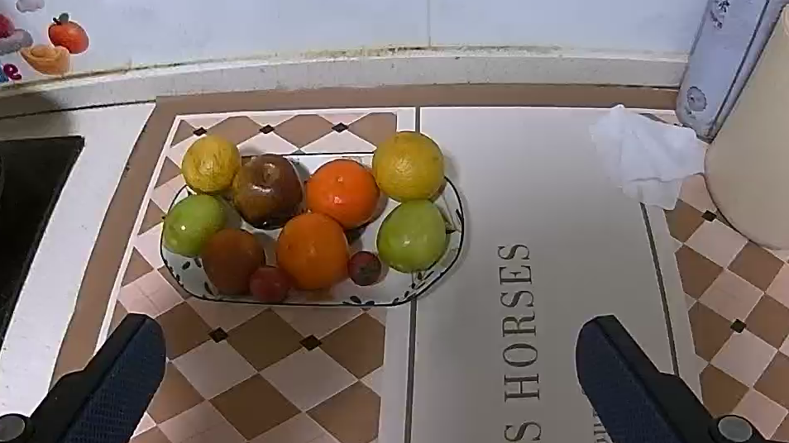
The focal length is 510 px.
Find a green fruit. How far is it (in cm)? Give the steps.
Position in the image: (411, 238)
Edge pixels: (412, 201), (412, 272)
Span in the image = 272 - 201 = 71 px
Actual span ≈ 5.6 cm
Distance = focal length × actual span / span in the image = 510 × 5.6 / 71 = 40.2 cm
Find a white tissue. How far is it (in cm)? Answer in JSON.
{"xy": [650, 155], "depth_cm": 46.6}
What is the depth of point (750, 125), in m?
0.368
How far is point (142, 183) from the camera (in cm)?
52.7
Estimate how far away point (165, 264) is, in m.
0.426
